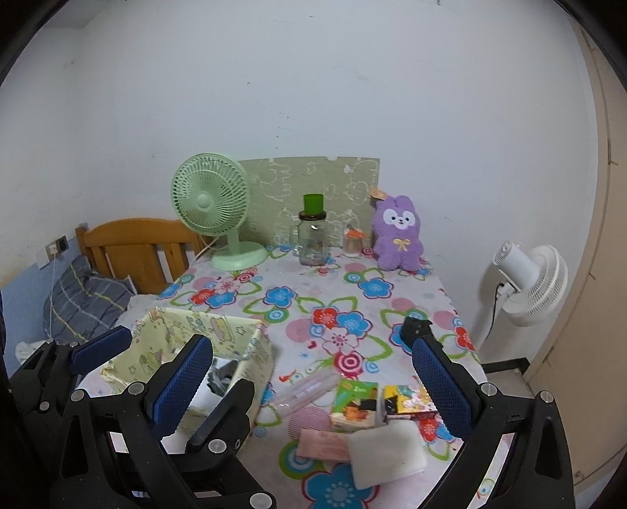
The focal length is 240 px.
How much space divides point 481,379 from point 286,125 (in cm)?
77.2

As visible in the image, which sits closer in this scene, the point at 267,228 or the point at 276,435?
the point at 276,435

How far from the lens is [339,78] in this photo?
1.747 feet

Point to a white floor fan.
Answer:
(525, 282)

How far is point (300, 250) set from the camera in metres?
0.645

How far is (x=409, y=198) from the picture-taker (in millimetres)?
660

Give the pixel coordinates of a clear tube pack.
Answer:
(306, 391)

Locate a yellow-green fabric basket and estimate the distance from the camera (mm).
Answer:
[188,325], 331 mm

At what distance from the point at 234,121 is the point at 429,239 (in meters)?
0.731

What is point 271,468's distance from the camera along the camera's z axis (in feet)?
0.685

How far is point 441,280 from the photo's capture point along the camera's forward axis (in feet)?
2.558

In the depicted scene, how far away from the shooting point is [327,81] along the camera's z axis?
542 millimetres

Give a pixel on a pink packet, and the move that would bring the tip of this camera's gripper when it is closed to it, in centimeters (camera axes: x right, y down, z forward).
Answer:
(321, 448), offset (1.1, 17.7, 9.9)

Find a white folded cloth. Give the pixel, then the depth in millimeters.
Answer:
(386, 446), 206 millimeters

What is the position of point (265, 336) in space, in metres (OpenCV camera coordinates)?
(-0.062, 0.092, 0.311)

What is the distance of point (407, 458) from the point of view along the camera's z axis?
7.52 inches

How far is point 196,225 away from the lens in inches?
22.08

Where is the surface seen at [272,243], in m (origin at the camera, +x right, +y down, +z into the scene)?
(-0.132, -0.084, 0.805)

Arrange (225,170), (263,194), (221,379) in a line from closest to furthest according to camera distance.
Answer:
1. (221,379)
2. (225,170)
3. (263,194)

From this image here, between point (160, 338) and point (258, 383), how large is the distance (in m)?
0.193

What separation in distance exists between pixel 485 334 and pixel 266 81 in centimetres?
112.7

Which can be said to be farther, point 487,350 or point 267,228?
point 487,350

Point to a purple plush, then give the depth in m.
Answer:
(399, 239), 0.604 m
